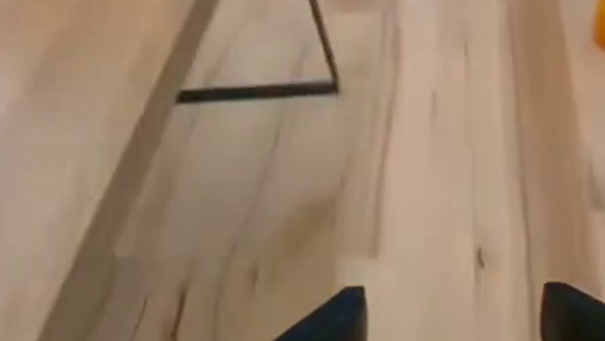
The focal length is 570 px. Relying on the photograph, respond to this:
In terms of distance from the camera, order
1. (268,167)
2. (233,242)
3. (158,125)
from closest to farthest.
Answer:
(158,125), (233,242), (268,167)

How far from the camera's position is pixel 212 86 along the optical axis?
0.413 meters

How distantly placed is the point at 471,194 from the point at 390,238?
51 mm

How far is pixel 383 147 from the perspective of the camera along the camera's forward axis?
33.8 centimetres

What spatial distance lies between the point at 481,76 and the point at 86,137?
10.28 inches

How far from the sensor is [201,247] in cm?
32.4

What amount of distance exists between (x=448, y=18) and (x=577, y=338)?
356 millimetres

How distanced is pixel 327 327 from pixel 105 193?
8.9 centimetres

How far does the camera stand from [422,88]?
0.363 m

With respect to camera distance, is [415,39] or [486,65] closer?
[486,65]

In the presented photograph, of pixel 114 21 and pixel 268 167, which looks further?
pixel 268 167

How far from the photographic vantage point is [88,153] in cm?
16.5

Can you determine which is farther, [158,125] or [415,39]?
[415,39]

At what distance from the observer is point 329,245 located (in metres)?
0.303

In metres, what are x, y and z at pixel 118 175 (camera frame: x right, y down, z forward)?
(-0.047, 0.002, 0.159)

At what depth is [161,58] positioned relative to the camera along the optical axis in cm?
18.7

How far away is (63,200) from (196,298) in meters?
0.159

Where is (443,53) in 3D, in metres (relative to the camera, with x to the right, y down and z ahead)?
(0.096, -0.079, 0.379)

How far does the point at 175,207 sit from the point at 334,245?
4.05 inches

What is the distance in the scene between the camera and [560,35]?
0.364 meters

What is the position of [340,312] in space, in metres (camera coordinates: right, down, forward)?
(0.006, 0.023, 0.090)

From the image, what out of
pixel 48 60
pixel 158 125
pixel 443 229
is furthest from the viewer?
pixel 443 229

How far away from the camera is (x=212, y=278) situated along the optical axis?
12.10 inches
